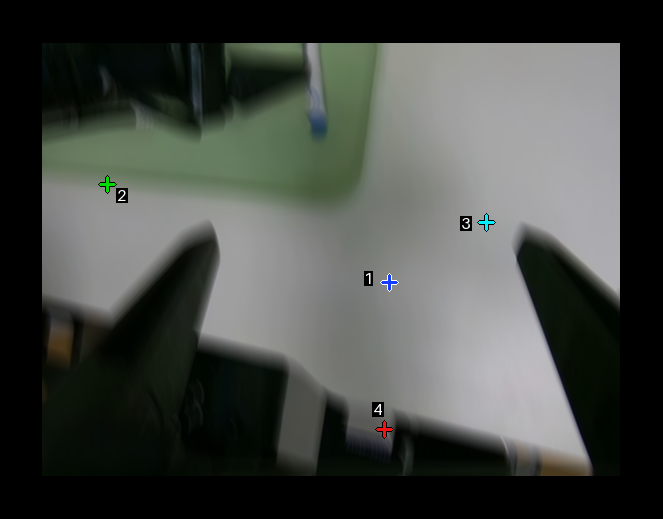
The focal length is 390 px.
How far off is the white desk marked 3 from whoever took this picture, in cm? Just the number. 30.6
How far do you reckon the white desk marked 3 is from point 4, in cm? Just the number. 26.4
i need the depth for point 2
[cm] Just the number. 40.7
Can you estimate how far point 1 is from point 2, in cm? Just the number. 30.9
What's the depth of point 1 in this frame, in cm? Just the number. 32.7
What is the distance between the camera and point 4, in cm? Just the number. 43.6
